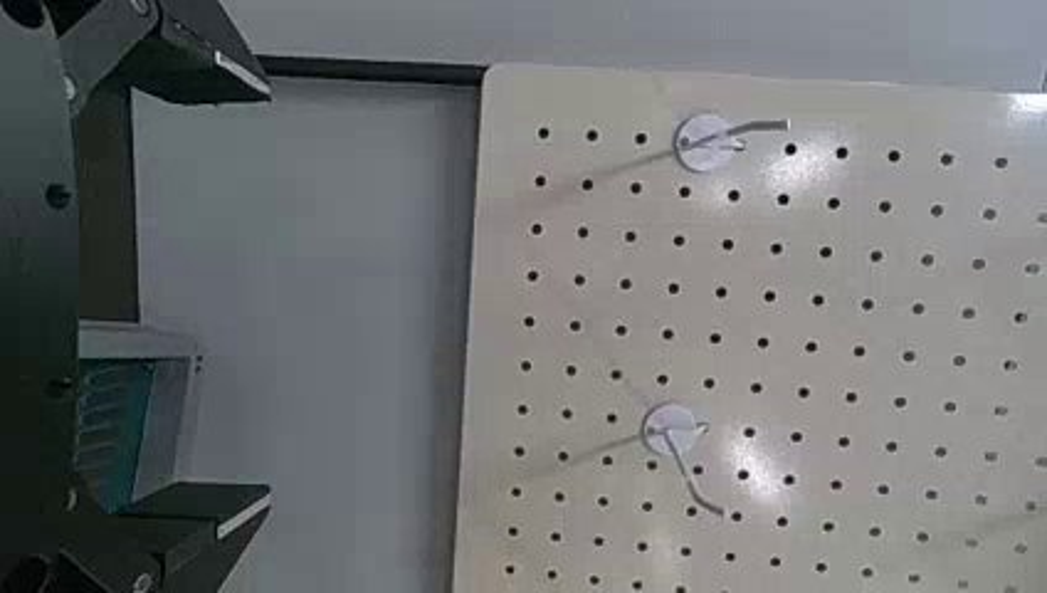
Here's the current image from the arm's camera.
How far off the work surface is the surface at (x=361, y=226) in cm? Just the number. 0.0
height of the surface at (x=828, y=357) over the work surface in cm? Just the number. 3.1
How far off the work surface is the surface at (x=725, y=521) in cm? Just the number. 3.1
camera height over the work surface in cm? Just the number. 36.4
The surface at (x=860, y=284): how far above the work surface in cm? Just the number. 3.1
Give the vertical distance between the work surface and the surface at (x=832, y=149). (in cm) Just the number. 3.1
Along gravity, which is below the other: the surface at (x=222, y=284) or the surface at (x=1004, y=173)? surface at (x=222, y=284)
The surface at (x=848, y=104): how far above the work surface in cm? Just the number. 3.0
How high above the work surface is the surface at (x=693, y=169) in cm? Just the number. 3.1
